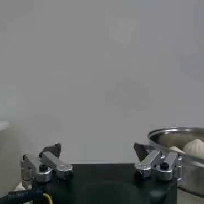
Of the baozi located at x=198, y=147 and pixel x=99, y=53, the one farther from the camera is pixel x=99, y=53.
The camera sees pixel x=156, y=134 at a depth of 50.2 cm.
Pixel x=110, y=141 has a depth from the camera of 71.9 cm.
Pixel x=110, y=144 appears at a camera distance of 72.1 cm.
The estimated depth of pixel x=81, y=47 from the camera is 68.4 cm.
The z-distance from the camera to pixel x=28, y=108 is 69.2 cm.
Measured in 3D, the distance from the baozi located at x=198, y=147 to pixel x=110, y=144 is 33.4 cm.
